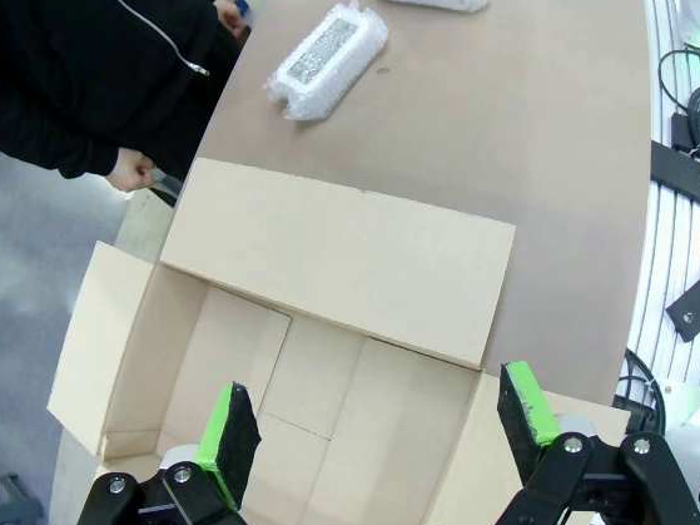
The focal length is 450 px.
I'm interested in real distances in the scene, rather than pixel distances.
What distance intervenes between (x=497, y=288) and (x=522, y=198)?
0.552 feet

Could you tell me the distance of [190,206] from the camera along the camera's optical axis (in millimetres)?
462

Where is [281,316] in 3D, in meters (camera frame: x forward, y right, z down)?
(0.516, -0.079, 0.062)

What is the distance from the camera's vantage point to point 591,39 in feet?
1.63

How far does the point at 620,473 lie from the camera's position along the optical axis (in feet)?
0.28

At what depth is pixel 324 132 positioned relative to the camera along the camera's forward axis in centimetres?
56.9

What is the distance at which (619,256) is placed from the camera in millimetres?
436

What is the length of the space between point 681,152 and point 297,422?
0.68 meters

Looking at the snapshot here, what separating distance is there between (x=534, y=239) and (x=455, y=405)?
0.20 meters

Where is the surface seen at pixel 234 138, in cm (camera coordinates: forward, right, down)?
(60.8, -16.2, -17.4)

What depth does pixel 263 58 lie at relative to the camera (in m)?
0.63

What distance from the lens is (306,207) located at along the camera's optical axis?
42.3 cm

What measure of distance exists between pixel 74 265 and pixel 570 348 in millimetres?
2101

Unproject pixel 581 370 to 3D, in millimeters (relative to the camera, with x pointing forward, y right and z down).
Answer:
(423, 242, 113)

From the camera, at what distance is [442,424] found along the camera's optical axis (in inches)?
17.37

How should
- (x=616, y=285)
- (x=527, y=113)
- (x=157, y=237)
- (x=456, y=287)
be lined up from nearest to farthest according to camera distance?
(x=456, y=287)
(x=616, y=285)
(x=527, y=113)
(x=157, y=237)

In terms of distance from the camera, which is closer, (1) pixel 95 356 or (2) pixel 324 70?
(1) pixel 95 356

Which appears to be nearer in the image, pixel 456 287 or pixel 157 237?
pixel 456 287

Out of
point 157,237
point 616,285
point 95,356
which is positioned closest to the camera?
point 616,285

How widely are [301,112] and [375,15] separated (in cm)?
16.9

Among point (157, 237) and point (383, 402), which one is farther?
point (157, 237)

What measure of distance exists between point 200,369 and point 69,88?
1.561 ft

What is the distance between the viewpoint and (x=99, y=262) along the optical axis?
49.4 cm
